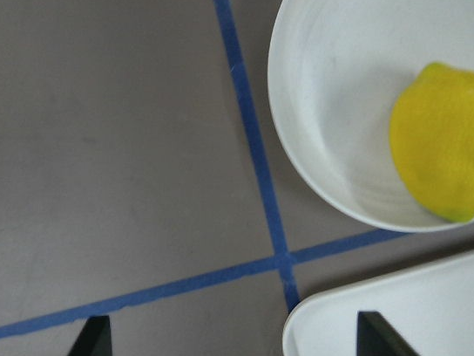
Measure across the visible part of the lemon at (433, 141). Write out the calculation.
Physical span ≈ 8.9 cm
Edges: (433, 63), (433, 212)
Apparent span = 212 − 63 = 149 px
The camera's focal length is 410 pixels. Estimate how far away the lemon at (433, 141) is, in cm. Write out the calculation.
Depth = focal length × physical span ÷ apparent span = 410 × 8.9 ÷ 149 = 24.5 cm
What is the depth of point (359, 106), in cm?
26.9
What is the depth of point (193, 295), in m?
0.287
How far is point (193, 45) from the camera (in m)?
0.264
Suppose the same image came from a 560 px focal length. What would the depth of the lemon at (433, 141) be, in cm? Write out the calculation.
Depth = focal length × physical span ÷ apparent span = 560 × 8.9 ÷ 149 = 33.4 cm
